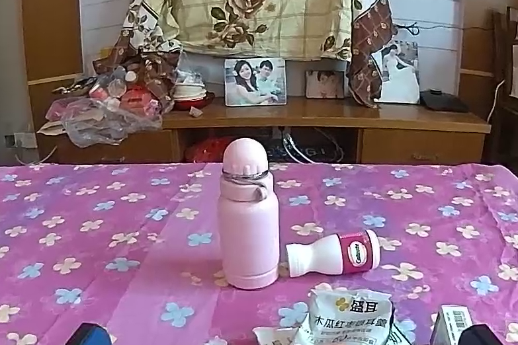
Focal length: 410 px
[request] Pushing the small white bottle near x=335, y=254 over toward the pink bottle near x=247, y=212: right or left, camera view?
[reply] Left.
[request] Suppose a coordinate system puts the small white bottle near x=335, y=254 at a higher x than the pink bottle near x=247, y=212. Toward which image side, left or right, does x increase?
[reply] Right.
